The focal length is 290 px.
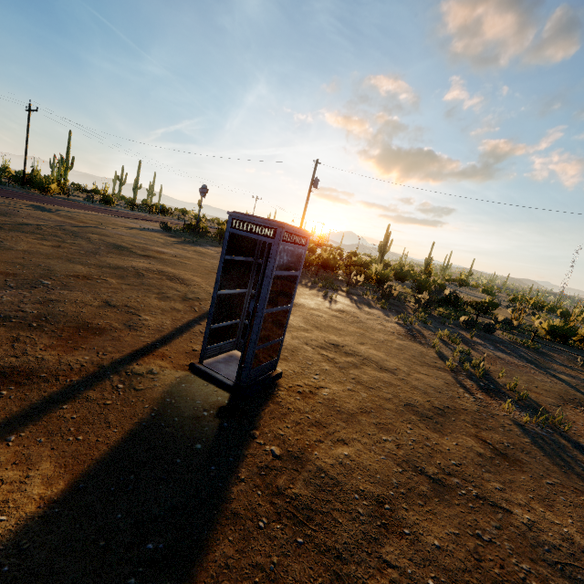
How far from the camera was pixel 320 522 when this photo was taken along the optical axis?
2814 millimetres

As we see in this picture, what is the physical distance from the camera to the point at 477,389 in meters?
7.54

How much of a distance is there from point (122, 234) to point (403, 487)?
1837 cm

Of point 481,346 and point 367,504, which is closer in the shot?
point 367,504

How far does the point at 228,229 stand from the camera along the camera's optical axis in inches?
178

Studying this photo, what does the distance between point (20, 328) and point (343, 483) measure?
5.63 m

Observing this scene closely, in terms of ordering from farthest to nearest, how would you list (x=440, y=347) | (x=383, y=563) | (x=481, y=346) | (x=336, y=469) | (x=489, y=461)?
1. (x=481, y=346)
2. (x=440, y=347)
3. (x=489, y=461)
4. (x=336, y=469)
5. (x=383, y=563)

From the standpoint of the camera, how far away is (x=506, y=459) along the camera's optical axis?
4719mm

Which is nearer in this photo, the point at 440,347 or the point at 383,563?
the point at 383,563

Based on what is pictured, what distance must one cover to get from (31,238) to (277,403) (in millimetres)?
12264

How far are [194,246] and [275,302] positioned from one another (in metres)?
16.8

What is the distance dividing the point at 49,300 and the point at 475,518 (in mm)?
8171

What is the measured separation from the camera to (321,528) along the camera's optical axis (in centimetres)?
275

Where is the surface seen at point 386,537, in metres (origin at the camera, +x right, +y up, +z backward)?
(0.92, -2.39, -2.83)

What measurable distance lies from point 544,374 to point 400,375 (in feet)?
24.6

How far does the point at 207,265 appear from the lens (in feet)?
47.9

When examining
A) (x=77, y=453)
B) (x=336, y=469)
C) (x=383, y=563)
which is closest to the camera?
(x=383, y=563)

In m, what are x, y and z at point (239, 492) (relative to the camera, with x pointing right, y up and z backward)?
(-0.52, -2.00, -2.91)

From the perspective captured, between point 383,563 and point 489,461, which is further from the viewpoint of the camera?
point 489,461

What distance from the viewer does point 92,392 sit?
3801 millimetres

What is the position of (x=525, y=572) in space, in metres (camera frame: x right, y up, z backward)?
(2.27, -2.73, -2.84)

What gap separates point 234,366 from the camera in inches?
201

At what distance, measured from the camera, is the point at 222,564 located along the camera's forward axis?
229 cm
